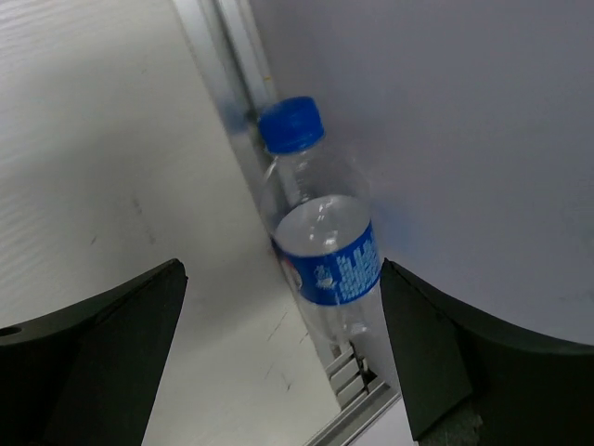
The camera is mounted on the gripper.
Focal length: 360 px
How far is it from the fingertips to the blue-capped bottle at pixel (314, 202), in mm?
68mm
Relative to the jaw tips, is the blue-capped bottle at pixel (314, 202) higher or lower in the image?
higher
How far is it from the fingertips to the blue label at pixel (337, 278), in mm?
60mm
